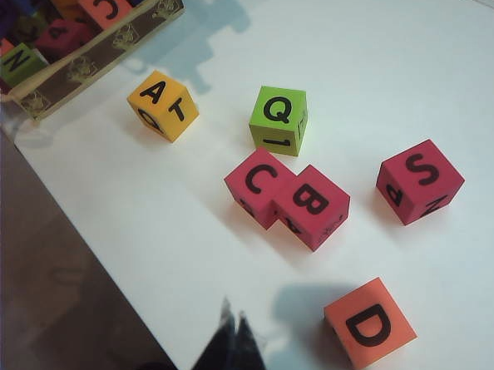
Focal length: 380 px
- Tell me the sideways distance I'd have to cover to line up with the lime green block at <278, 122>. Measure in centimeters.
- Measured left/right from the fingertips, the lime green block at <278, 122> sits 1.0 cm right.
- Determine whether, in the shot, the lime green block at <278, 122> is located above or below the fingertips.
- The lime green block at <278, 122> appears above the fingertips in the shot.
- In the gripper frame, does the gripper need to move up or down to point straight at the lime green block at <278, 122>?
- For pointing at the lime green block at <278, 122>, the required vertical shift in the gripper's own frame is down.
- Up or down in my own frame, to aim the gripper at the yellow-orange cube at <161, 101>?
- For pointing at the yellow-orange cube at <161, 101>, the required vertical shift in the gripper frame is down.
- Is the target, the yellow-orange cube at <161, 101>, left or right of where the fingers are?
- With respect to the fingers, the yellow-orange cube at <161, 101> is located on the left.
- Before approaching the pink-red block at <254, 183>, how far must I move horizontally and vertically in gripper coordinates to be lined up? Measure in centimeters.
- The in-plane displacement from the gripper axis to the pink-red block at <254, 183> amounts to 1.2 cm left and 10.9 cm down.
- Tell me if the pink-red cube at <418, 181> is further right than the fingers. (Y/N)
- Y.
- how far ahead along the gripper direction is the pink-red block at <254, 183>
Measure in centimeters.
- In the pointing direction, the distance still to close between the jaws and the pink-red block at <254, 183> is 24.2 cm.
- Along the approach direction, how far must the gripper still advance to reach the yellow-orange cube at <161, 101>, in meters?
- Ignoring sideways offset, the yellow-orange cube at <161, 101> is ahead of the fingertips along the approach axis by 0.339 m.
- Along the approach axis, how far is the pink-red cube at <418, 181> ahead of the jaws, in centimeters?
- Along the gripper's pointing direction, the pink-red cube at <418, 181> lies ahead of the fingertips by 22.7 cm.
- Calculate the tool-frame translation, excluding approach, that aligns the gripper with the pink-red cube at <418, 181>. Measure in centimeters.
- The in-plane displacement from the gripper axis to the pink-red cube at <418, 181> amounts to 13.5 cm right and 9.5 cm down.
